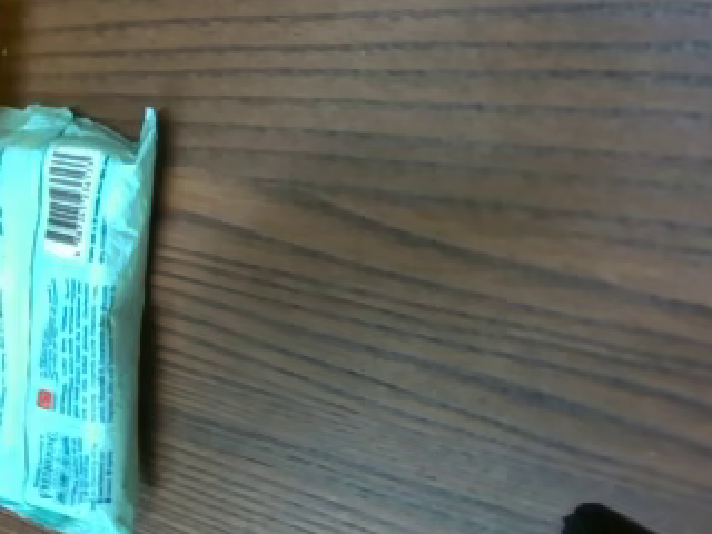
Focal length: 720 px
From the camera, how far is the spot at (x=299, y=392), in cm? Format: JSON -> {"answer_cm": 20.3}
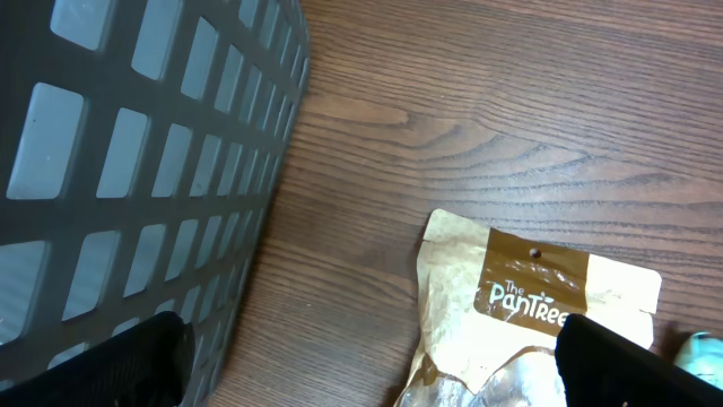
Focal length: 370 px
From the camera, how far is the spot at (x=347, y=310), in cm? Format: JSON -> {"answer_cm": 28.6}
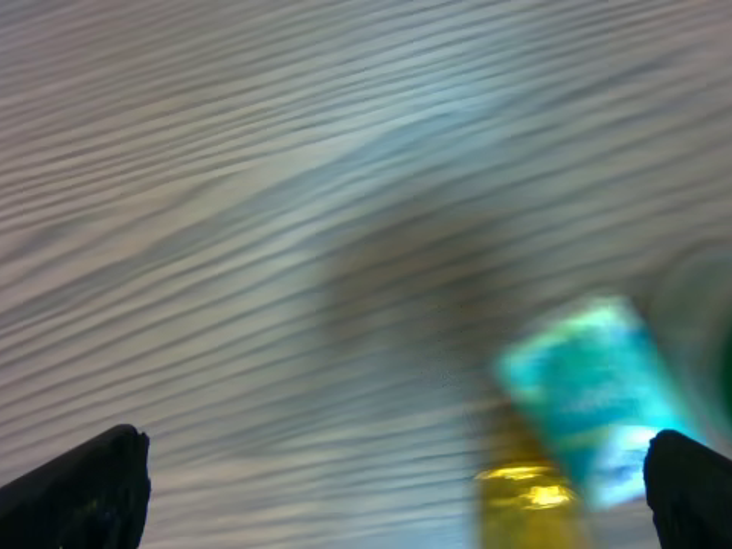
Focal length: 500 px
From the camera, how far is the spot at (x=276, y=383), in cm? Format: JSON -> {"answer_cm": 22.1}
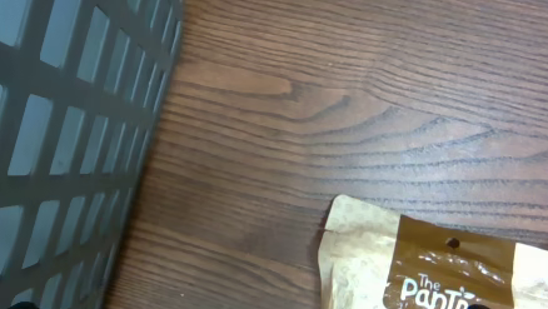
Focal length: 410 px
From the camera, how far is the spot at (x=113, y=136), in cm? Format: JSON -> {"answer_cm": 20.8}
